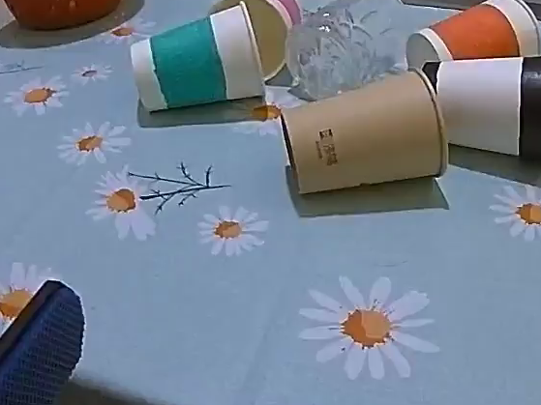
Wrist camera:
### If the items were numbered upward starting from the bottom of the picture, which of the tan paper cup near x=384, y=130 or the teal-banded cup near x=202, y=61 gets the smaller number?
the tan paper cup

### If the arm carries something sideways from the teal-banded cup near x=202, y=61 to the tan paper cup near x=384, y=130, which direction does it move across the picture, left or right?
right

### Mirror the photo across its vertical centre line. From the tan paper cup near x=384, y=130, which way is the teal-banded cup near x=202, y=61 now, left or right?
right

